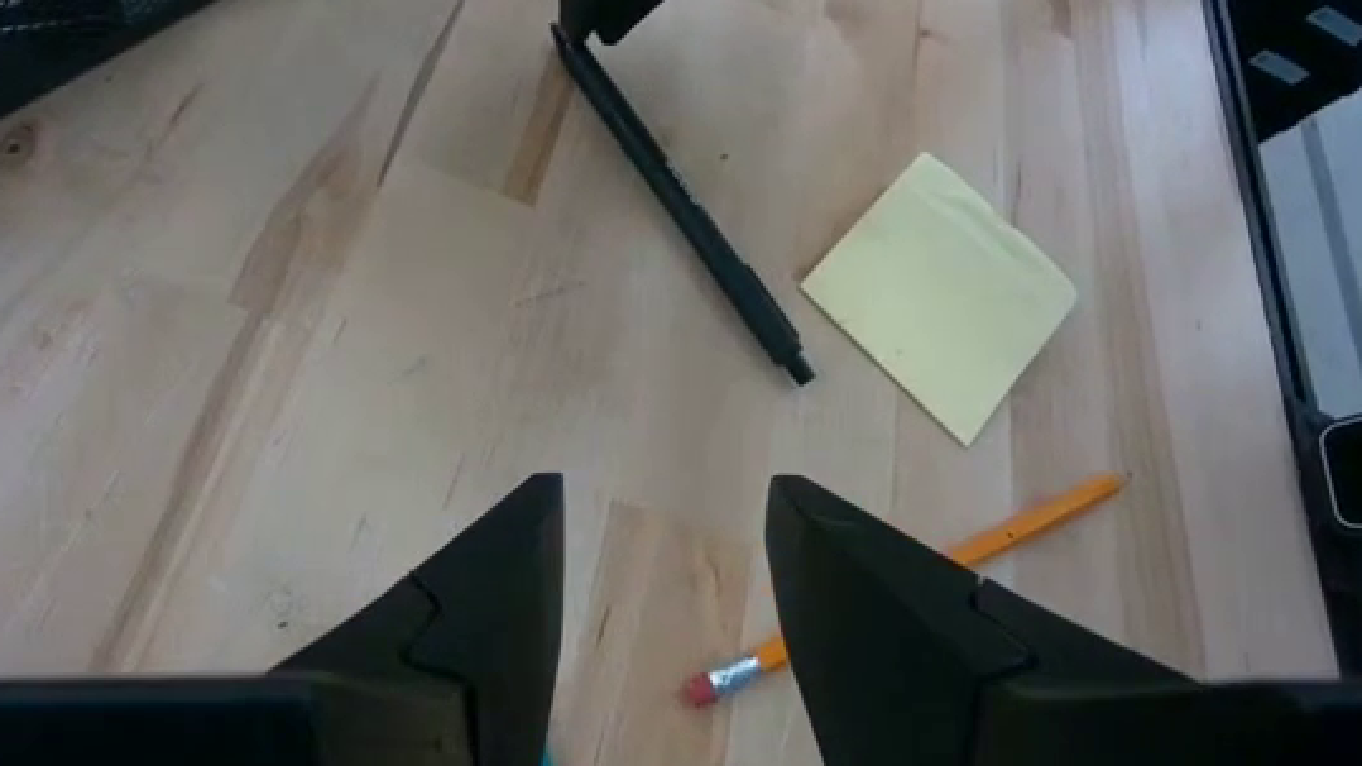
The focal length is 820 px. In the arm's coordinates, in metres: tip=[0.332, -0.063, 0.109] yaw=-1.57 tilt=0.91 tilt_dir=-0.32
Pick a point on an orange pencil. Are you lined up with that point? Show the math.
Orange pencil: at (721, 683)
Spot straight below the gripper: (477, 641)
Offset right in the picture ≈ 0.063 m
Offset up in the picture ≈ -0.007 m
Picture right, in the arm's axes = (cos(yaw), sin(yaw)) = (cos(-1.57), sin(-1.57)) = (0.001, -1.000)
Picture up, in the arm's axes = (-sin(yaw), cos(yaw)) = (1.000, 0.001)
Move = offset right × picture right + offset up × picture up = 0.063 × (0.001, -1.000) + (-0.007) × (1.000, 0.001) = (-0.007, -0.063) m
New position = tip + move = (0.332, -0.063) + (-0.007, -0.063) = (0.325, -0.126) m
Length of the move = √((-0.007)² + (-0.063)²) = 0.063 m
Lined up (within 0.02 m)? 0.063 ≥ 0.02, so no
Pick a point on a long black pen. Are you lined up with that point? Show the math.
Long black pen: at (731, 271)
Spot straight below the gripper: (477, 641)
Offset right in the picture ≈ 0.070 m
Offset up in the picture ≈ 0.114 m
Picture right, in the arm's axes = (cos(yaw), sin(yaw)) = (cos(-1.57), sin(-1.57)) = (0.001, -1.000)
Picture up, in the arm's axes = (-sin(yaw), cos(yaw)) = (1.000, 0.001)
Move = offset right × picture right + offset up × picture up = 0.070 × (0.001, -1.000) + 0.114 × (1.000, 0.001) = (0.114, -0.070) m
New position = tip + move = (0.332, -0.063) + (0.114, -0.070) = (0.446, -0.133) m
Length of the move = √(0.114² + (-0.070)²) = 0.134 m
Lined up (within 0.02 m)? 0.134 ≥ 0.02, so no
